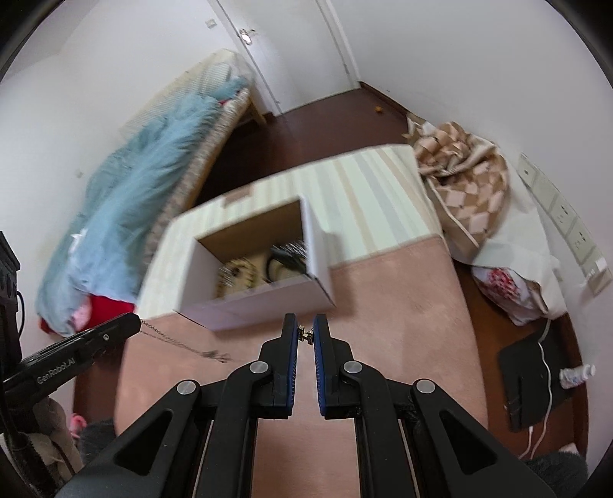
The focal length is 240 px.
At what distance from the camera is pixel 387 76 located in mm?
1196

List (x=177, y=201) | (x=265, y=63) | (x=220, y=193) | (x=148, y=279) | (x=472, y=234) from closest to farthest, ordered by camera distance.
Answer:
(x=148, y=279)
(x=472, y=234)
(x=177, y=201)
(x=220, y=193)
(x=265, y=63)

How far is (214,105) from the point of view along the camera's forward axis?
3.681 ft

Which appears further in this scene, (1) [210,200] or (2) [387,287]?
(1) [210,200]

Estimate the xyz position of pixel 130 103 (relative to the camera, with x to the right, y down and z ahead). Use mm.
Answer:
(-1866, -1676, 1569)

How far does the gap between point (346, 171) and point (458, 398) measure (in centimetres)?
38.1

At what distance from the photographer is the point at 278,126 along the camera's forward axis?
6.242ft

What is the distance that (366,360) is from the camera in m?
0.216

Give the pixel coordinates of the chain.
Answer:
(168, 339)

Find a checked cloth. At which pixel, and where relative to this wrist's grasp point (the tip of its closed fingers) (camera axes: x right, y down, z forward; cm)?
[467, 179], offset (50.2, -28.6, 44.5)

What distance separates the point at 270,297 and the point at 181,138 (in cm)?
89.4

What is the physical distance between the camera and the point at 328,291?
25.2 centimetres

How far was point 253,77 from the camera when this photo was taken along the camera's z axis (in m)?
1.686

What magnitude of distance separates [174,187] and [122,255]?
337 millimetres

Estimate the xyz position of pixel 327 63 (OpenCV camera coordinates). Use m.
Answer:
(0.219, -1.897, 1.681)

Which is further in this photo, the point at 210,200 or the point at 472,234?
the point at 210,200

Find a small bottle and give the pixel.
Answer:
(576, 373)

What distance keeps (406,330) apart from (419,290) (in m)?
0.047

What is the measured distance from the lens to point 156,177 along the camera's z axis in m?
0.615

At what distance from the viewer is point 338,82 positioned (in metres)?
1.861

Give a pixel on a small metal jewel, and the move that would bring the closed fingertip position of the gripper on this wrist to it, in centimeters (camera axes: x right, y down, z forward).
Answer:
[305, 337], offset (-0.1, 0.7, -0.2)
